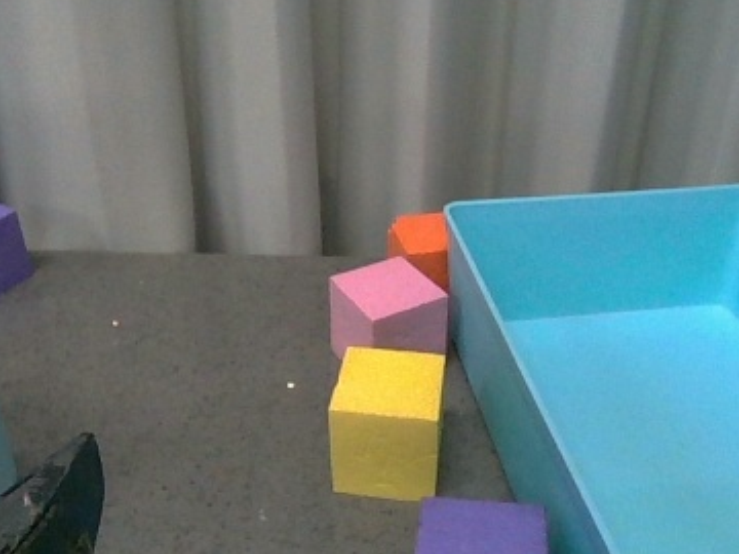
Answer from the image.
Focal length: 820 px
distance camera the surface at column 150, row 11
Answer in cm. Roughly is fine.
61 centimetres from the camera.
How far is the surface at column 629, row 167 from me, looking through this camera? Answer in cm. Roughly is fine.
Around 72 centimetres.
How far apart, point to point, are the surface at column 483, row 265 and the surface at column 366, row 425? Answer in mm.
Roughly 192 millimetres.
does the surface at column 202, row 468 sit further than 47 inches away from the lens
No.
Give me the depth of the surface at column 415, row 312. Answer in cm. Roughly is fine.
Somewhere near 52 centimetres.
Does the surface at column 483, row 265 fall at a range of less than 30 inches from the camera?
Yes.
